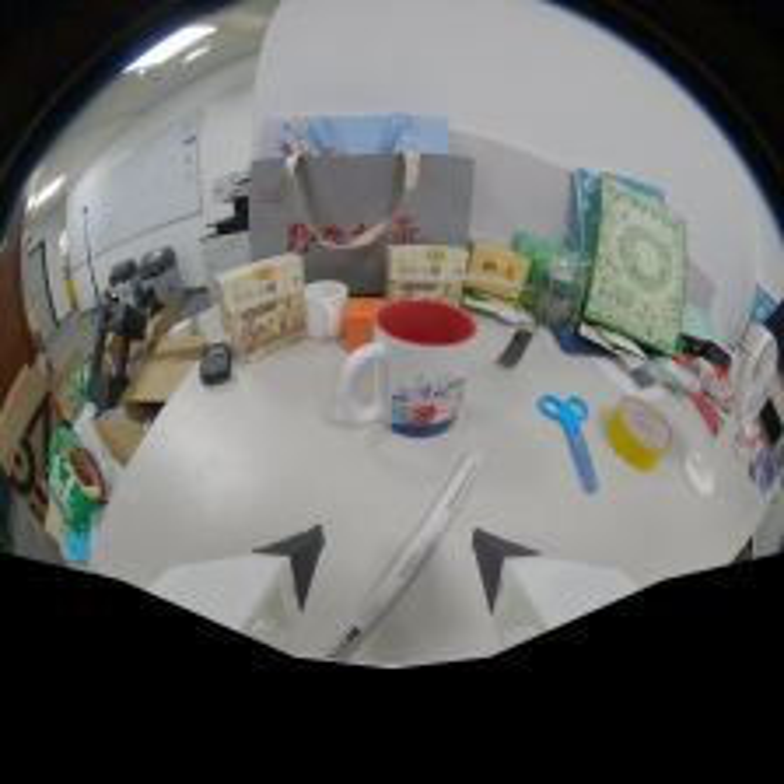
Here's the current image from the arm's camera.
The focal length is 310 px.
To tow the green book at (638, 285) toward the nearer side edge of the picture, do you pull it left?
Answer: no
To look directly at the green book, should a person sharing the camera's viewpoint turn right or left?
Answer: right
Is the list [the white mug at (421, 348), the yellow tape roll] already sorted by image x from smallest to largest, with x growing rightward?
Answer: yes
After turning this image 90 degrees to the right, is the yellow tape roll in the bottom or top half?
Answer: bottom
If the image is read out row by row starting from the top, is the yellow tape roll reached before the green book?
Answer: no
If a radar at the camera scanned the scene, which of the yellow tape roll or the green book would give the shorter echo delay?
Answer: the yellow tape roll
